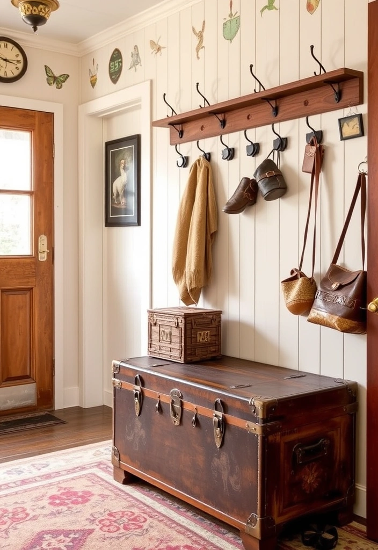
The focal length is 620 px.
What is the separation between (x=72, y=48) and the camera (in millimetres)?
4316

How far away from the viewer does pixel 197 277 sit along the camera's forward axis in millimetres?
3189

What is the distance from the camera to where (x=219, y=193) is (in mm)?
3244

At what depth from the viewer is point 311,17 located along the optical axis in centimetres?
272

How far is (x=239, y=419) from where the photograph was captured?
7.73ft

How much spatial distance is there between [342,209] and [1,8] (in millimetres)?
2391

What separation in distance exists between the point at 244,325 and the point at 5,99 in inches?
89.0

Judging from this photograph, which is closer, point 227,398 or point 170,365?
point 227,398

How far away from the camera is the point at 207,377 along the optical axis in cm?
266

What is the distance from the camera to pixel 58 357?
4.37m

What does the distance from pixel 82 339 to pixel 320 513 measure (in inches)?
93.3

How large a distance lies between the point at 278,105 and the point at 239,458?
1.58m

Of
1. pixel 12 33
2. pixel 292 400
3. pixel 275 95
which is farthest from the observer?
pixel 12 33

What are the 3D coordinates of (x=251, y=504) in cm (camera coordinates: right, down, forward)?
(23, 85, 230)

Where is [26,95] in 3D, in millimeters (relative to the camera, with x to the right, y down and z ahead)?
(-1096, -1212, 4176)

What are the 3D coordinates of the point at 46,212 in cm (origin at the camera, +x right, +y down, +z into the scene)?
(-99, -43, 428)

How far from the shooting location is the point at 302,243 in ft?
9.16

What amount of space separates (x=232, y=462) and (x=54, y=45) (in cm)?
314

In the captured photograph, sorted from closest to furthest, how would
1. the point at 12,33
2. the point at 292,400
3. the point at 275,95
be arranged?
the point at 292,400 → the point at 275,95 → the point at 12,33

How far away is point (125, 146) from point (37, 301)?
122cm

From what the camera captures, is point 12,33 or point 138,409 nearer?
point 138,409

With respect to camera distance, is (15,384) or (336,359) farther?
(15,384)

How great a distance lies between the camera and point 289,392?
2.37m
